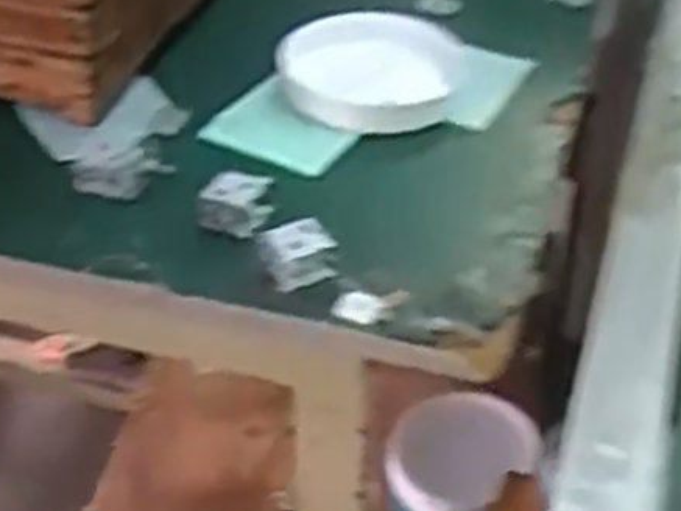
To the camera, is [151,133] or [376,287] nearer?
[376,287]

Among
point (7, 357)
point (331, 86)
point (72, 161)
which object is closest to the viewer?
point (72, 161)

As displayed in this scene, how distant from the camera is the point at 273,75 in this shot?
0.812 meters

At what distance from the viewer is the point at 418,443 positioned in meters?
1.004

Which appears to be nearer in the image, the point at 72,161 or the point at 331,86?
the point at 72,161

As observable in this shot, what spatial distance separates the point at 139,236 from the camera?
0.720 m

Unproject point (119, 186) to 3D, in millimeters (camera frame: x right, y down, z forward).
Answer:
(-128, -40, 732)

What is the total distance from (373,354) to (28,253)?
0.200 m

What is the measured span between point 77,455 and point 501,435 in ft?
2.114

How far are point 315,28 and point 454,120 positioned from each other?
0.367ft

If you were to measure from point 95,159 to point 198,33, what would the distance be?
15.0cm

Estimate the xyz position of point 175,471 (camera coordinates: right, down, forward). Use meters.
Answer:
(-0.161, 0.211, 1.231)

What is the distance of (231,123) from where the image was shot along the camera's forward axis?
787 mm

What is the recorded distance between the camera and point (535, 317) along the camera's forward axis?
118.0 centimetres

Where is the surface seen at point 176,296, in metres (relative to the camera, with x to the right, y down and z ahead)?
(-0.090, 0.023, 0.693)

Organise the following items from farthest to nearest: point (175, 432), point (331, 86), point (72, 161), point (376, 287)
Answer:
point (175, 432) > point (331, 86) > point (72, 161) > point (376, 287)

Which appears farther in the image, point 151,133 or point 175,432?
point 175,432

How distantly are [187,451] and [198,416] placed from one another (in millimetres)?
42

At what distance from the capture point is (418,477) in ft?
3.282

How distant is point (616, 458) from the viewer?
0.617m

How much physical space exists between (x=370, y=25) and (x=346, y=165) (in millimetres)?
124

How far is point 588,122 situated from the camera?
1135 mm

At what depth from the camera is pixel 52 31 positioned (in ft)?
2.499
